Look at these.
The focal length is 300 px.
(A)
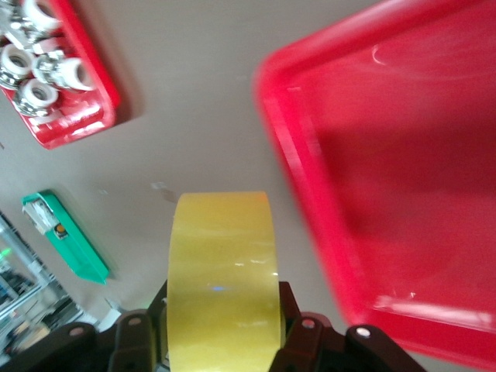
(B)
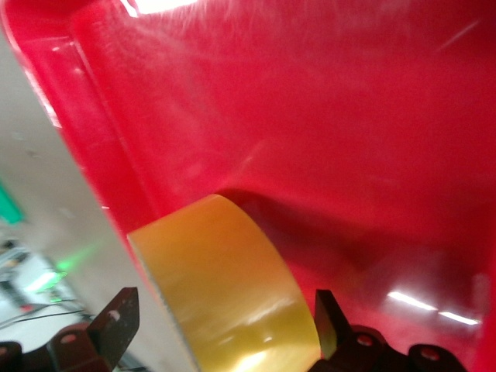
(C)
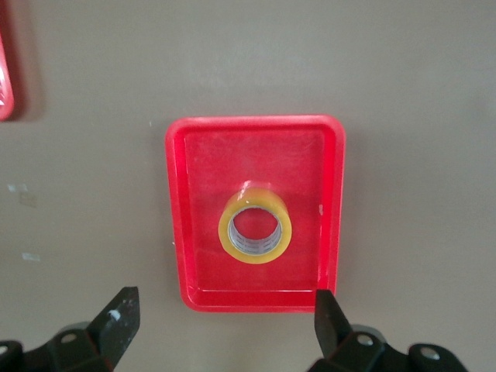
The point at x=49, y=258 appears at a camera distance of 54 centimetres.
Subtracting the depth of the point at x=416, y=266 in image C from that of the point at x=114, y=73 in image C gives -7 centimetres.
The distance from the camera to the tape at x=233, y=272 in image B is 13 centimetres.
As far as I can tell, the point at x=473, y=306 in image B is 11 centimetres from the camera.
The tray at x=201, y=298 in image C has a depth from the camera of 53 centimetres.
